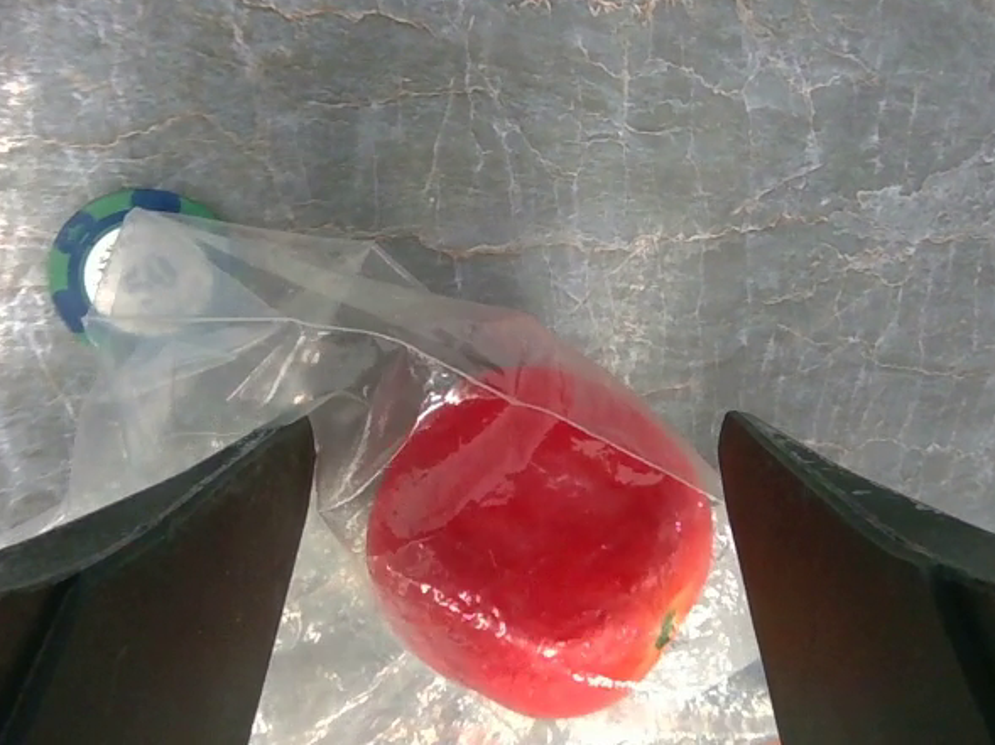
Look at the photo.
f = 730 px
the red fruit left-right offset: Right 0.005 m.
